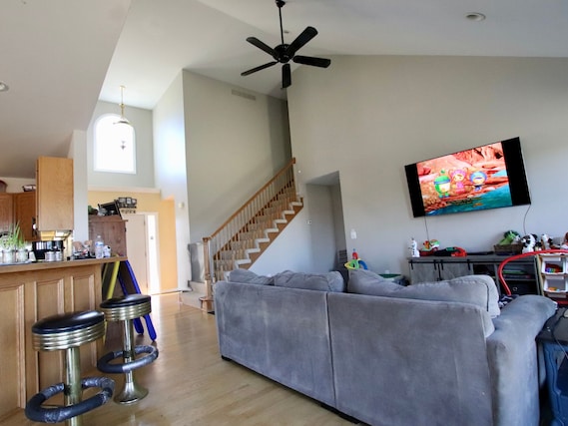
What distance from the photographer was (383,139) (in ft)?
18.8

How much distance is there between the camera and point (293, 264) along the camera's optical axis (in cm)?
699

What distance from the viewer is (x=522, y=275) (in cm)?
410

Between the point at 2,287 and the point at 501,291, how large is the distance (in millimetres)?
5315

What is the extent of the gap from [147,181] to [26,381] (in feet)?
22.1

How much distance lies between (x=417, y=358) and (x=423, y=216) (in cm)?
404

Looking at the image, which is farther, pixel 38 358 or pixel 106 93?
pixel 106 93

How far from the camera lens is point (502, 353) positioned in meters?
1.35

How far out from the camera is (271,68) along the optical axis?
7532mm

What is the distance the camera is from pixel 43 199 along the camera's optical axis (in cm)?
348

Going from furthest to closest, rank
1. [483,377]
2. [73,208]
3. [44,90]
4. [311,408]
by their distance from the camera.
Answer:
[73,208] > [44,90] > [311,408] > [483,377]

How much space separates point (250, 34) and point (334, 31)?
2.15 metres

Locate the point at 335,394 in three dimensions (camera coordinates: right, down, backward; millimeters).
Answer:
(326, 1153, -1986)

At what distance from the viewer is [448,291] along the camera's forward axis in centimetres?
164

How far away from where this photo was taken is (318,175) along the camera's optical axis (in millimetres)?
6885

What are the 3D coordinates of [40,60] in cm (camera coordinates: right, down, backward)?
(-187, -117, -231)

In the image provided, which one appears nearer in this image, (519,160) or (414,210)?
(519,160)

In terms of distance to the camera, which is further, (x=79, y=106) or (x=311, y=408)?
(x=79, y=106)

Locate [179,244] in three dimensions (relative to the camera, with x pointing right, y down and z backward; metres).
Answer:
(-2.57, 0.78, -7.48)

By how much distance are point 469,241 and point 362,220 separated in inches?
71.5

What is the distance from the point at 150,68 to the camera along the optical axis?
689 centimetres

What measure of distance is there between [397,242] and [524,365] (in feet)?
13.9

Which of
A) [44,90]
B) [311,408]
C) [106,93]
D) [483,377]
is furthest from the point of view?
[106,93]
